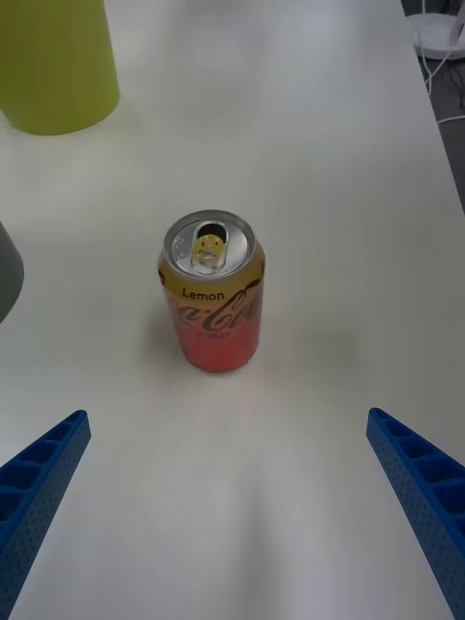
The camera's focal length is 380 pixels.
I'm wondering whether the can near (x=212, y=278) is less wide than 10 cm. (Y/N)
Y.
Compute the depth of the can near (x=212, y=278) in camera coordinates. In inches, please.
Close to 8.3 in.
